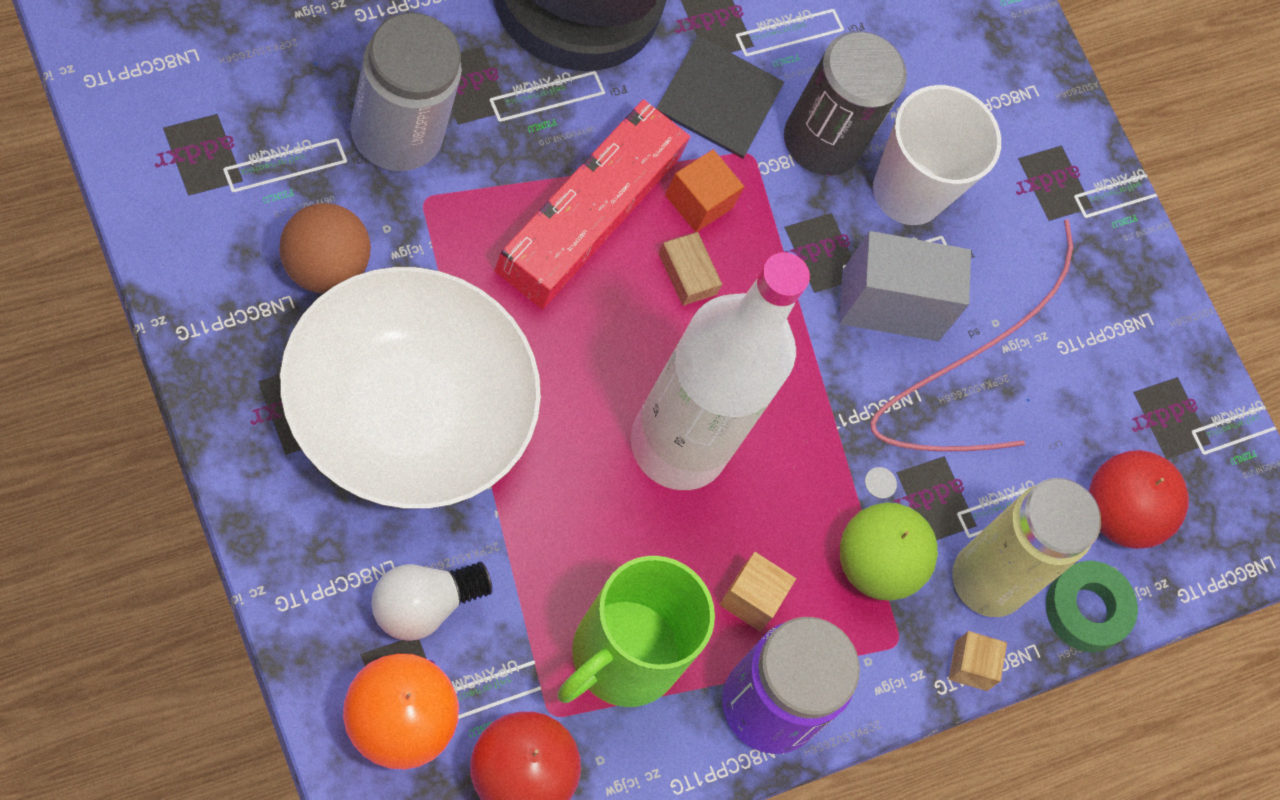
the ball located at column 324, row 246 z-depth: 5.4ft
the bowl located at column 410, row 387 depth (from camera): 5.6ft
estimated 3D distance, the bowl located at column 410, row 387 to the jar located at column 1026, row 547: 1.5ft
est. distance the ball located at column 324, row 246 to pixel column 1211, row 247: 5.5ft
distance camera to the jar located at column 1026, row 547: 5.3ft
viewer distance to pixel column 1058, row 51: 6.3ft
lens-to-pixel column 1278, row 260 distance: 10.0ft
